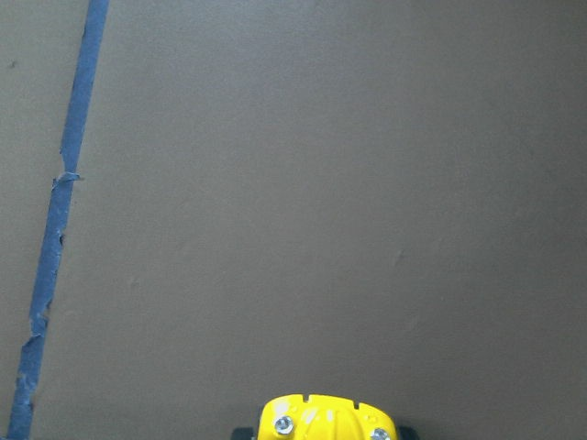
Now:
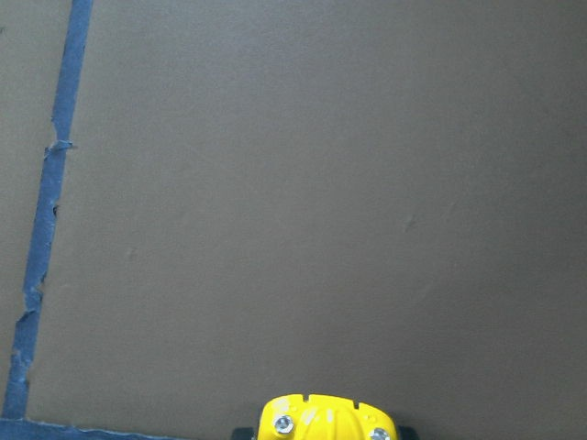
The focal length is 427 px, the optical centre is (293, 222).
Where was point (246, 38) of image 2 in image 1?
[247, 77]
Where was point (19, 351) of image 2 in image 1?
[25, 375]
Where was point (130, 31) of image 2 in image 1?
[137, 68]
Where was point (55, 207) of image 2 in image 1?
[61, 236]
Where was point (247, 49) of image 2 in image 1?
[247, 87]
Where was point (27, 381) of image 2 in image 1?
[31, 404]
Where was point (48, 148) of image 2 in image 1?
[56, 179]
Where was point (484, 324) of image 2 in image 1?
[468, 356]
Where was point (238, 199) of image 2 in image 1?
[237, 231]
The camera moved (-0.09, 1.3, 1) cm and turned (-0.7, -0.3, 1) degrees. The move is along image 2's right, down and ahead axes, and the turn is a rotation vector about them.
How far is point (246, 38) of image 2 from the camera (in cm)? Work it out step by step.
Match in image 1: (247, 77)
Lens distortion: small
With the camera's turn undone = (247, 77) rotated by (0.7, 0.3, -1) degrees = (246, 72)
Disparity in y = 72 - 38 = 34 px
Pixels from centre = 72 - 222 = -150 px
Depth = (focal length * move down - pixels from centre * move ahead) / disparity = (427 * 1.3 - (-150) * 1) / 34 = (555.1 - (-150)) / 34 = 705.1 / 34 = 20.7 cm
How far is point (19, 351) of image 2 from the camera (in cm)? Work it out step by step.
Match in image 1: (25, 375)
Lens distortion: small
With the camera's turn undone = (25, 375) rotated by (0.7, 0.3, -1) degrees = (32, 373)
Disparity in y = 373 - 351 = 22 px
Pixels from centre = 373 - 222 = 151 px
Depth = (focal length * move down - pixels from centre * move ahead) / disparity = (427 * 1.3 - 151 * 1) / 22 = (555.1 - 151) / 22 = 404.1 / 22 = 18.4 cm
